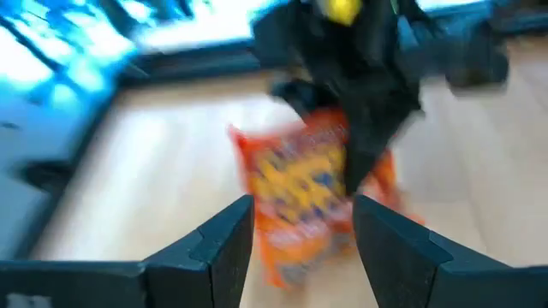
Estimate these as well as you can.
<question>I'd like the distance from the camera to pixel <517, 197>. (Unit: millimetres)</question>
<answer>Around 225 millimetres.</answer>
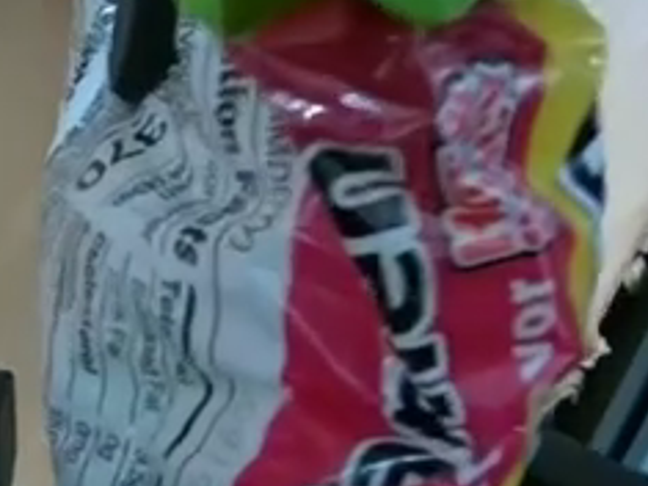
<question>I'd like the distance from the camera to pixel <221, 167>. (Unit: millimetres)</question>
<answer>Around 72 millimetres.</answer>
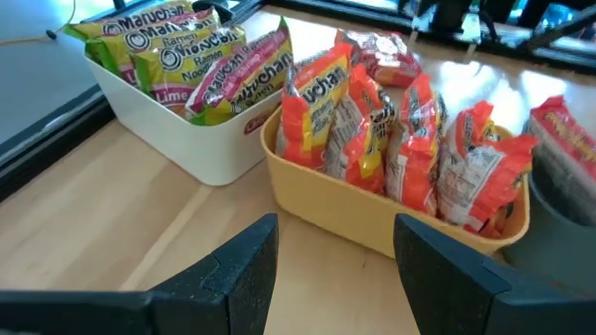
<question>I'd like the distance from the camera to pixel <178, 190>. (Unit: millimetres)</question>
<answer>Around 313 millimetres.</answer>
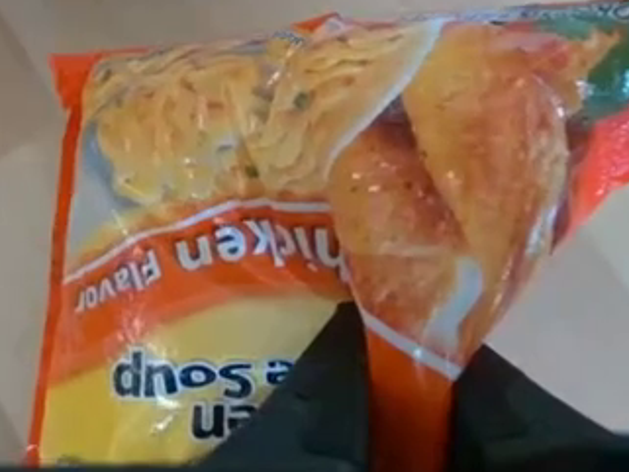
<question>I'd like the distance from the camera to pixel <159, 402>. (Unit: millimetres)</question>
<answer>Around 108 millimetres.</answer>
